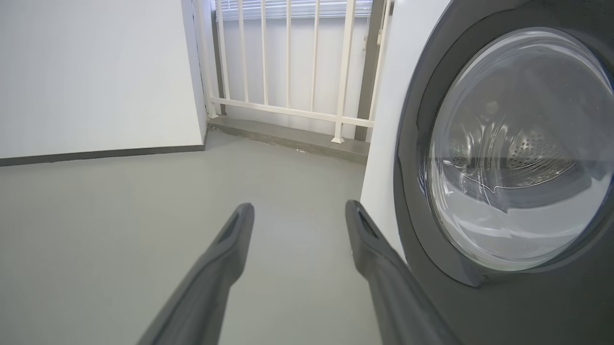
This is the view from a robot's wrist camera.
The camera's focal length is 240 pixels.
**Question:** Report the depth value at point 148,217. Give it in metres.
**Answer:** Roughly 0.892 metres.

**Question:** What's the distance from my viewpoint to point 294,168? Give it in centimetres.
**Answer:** About 126.4 centimetres from the camera.

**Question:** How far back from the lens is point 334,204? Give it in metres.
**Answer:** About 0.980 metres from the camera.

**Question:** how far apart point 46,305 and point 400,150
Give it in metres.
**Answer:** Roughly 0.924 metres in a straight line.

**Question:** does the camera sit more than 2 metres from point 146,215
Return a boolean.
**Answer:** False

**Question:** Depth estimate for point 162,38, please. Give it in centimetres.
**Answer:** Approximately 114.1 centimetres.

